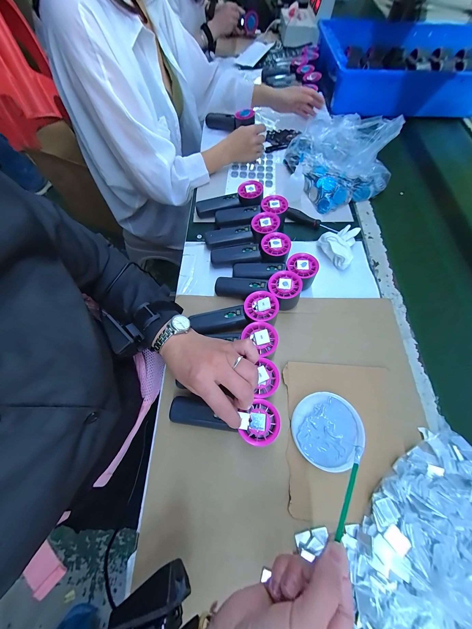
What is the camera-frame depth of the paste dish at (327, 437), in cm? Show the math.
Edges: (327, 391), (327, 472)
Physical size across the line of sight ≈ 12.0 cm
Size in the image = 472 - 391 = 81 px
Focal length ≈ 220 px
Distance from the camera = focal length × physical size / size in the image = 220 × 12.0 / 81 = 32.6 cm
